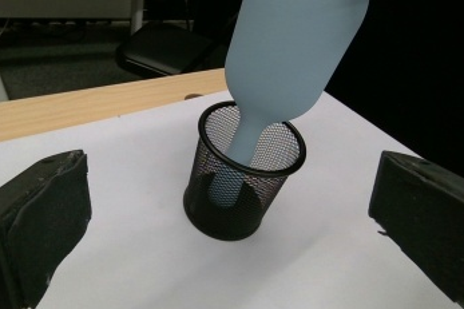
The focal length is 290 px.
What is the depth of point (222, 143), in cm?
28.9
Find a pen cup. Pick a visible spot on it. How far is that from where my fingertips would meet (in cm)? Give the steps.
Where the fingertips would meet: pixel (235, 180), depth: about 11.4 cm
Pen cup: pixel (229, 224), depth: about 25.7 cm
Ahead = object depth - fingertip depth = 25.7 - 11.4 = 14.3 cm
Right of the fingertips: about 0.6 cm
Down from the fingertips: about 4.8 cm
Straight-line distance = sqrt(ahead^2 + right^2 + down^2) = sqrt(14.3^2 + 0.6^2 + 4.8^2) = 15.1 cm
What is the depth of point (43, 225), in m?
0.069
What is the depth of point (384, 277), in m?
0.286
